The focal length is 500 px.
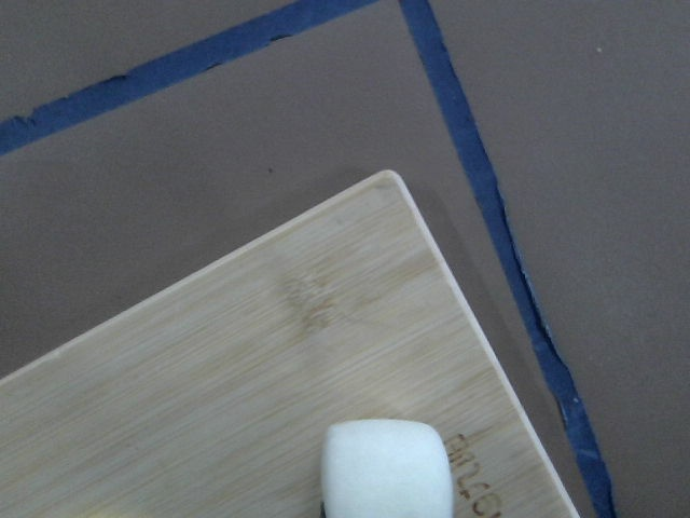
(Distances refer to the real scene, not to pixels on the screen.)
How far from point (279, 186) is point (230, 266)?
33mm

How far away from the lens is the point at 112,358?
156mm

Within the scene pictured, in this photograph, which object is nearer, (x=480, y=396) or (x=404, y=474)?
(x=404, y=474)

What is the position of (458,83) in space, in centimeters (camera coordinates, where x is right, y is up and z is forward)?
(3.9, 6.1, 17.2)

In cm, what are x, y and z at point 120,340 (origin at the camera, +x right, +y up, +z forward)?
(-7.0, -2.4, 15.6)

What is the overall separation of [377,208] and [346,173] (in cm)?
2.2

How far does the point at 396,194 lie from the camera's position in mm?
157

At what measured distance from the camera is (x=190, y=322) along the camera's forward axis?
0.157 meters

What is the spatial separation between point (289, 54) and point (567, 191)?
10.7 centimetres

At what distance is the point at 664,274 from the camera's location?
179mm

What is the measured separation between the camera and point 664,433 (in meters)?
0.182

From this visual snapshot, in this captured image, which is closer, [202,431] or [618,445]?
[202,431]

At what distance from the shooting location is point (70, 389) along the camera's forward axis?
6.14 inches

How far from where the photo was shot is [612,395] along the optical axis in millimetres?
180

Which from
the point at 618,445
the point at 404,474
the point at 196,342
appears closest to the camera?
the point at 404,474

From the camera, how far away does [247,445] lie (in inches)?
6.27

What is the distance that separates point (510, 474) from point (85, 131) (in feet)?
0.591

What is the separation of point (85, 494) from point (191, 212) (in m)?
0.096

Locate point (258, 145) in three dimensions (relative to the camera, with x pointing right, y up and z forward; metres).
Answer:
(-0.029, 0.039, 0.170)

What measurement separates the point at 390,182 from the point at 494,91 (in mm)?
53

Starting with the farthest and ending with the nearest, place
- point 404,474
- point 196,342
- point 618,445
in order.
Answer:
1. point 618,445
2. point 196,342
3. point 404,474

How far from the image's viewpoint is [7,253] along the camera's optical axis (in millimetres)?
166

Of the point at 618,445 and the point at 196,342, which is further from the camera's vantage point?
the point at 618,445
